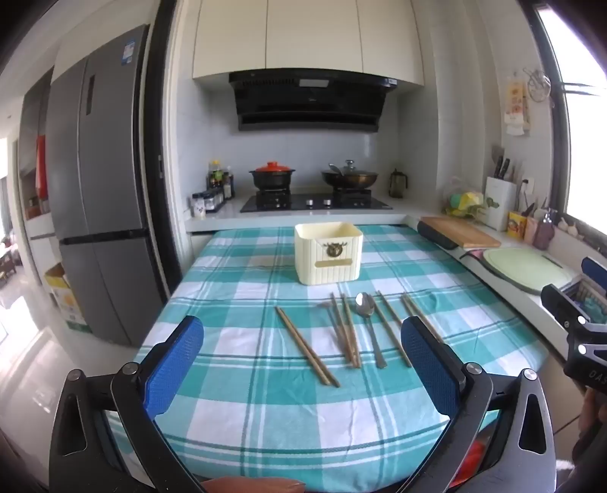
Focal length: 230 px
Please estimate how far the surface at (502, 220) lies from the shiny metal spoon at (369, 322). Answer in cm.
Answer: 94.8
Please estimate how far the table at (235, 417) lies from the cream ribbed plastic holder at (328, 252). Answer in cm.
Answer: 41.1
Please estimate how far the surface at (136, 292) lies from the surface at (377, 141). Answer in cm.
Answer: 175.3
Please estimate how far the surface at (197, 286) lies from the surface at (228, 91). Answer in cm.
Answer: 131.7
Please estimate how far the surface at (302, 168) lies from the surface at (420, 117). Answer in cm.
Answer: 83.2
